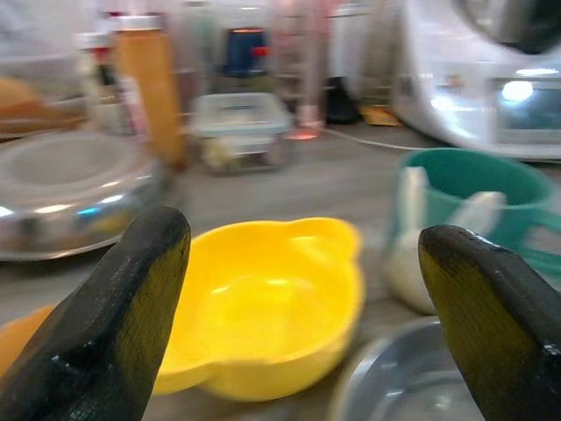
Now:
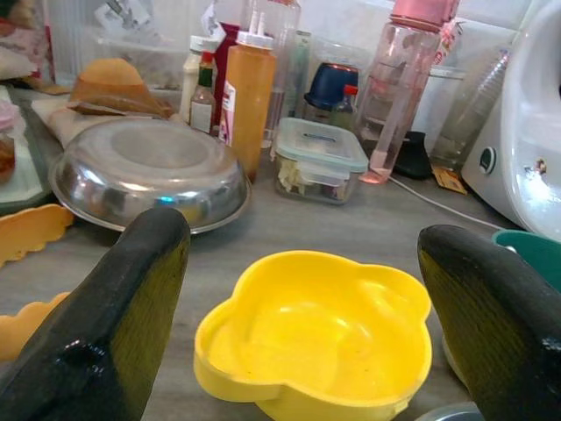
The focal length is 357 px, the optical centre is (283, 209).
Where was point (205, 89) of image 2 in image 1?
[111, 88]
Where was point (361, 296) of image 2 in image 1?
[296, 253]
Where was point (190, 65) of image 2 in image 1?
[84, 66]
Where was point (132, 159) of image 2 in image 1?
[38, 181]
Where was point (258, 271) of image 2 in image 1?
hidden
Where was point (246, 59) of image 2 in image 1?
[134, 45]
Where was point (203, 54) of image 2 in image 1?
[96, 51]
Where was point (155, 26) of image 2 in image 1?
[42, 33]
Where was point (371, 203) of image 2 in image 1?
[306, 158]
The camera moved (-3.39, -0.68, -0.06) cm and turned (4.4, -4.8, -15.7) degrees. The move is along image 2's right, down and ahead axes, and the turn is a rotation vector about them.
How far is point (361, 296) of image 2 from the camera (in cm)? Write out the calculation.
In image 1: (296, 253)
Lens distortion: small
Without the rotation = (296, 253) rotated by (-4.4, 4.8, 15.7) degrees = (310, 287)
Disparity in x = 310 - 361 = -51 px
Pixels from centre = 310 - 283 = 27 px
Depth = (focal length * move right - pixels from centre * move ahead) / disparity = (357 * (-3.39) - 27 * (-0.06)) / (-51) = (-1210.23 - (-1.62)) / (-51) = -1208.61 / (-51) = 23.7 cm
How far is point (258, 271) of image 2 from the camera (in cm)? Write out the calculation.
In image 1: hidden, so can't triangulate
Estimated depth ~ 21.1 cm
